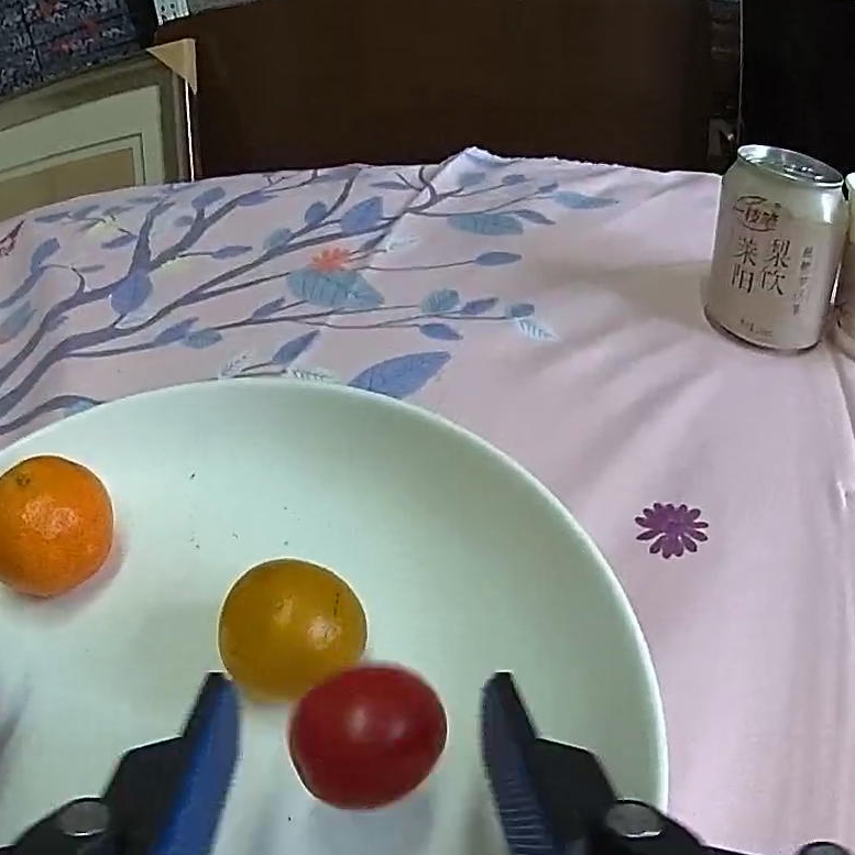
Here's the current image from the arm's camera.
* **true width of the red tomato at 368,735:** 3.0 cm
* **depth order the orange at 43,512 vs the red tomato at 368,735 - farther:** The orange
